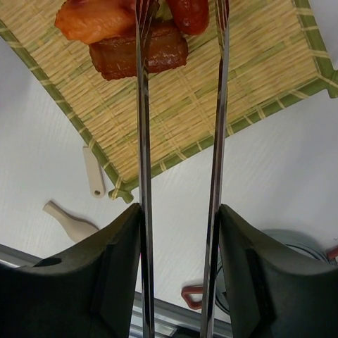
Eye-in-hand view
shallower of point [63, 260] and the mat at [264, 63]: point [63, 260]
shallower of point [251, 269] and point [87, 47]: point [251, 269]
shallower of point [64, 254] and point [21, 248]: point [64, 254]
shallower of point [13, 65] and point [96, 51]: point [96, 51]
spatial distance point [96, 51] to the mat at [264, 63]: 13.1 centimeters
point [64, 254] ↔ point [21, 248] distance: 31.3 centimeters
